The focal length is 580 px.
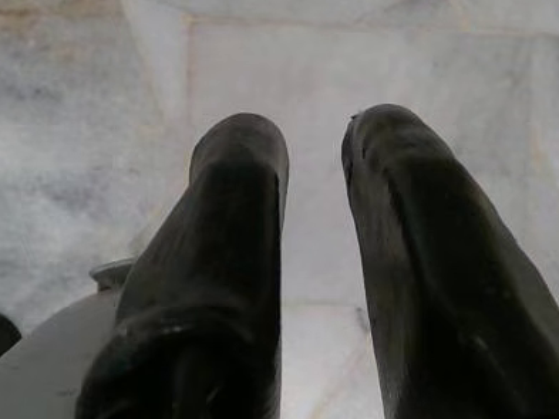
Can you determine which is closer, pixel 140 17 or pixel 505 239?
pixel 505 239

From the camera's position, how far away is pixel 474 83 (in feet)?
2.111

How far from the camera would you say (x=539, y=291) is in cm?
8.9

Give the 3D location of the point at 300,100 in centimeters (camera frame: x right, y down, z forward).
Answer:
(2.5, -12.4, 64.1)

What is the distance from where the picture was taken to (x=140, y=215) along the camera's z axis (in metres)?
0.649

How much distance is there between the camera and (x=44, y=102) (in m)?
0.639

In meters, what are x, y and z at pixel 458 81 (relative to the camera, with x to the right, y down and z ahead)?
(0.206, -0.147, 0.643)

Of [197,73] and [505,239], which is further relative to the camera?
[197,73]

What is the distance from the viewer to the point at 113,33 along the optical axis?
24.92 inches

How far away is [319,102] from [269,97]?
0.057 metres

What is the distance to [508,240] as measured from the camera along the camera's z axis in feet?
0.287

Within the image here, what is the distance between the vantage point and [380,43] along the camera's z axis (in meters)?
0.637

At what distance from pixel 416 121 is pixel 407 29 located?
589 mm

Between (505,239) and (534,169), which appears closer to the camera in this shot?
(505,239)

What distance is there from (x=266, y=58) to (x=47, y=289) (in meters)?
0.358

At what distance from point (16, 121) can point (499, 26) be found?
1.830 ft

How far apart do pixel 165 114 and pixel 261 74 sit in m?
0.115

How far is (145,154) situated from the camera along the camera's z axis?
2.109 ft

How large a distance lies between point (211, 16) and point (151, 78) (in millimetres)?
96

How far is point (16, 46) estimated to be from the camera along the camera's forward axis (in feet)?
2.085

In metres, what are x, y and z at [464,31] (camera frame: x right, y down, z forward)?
(0.212, -0.203, 0.638)
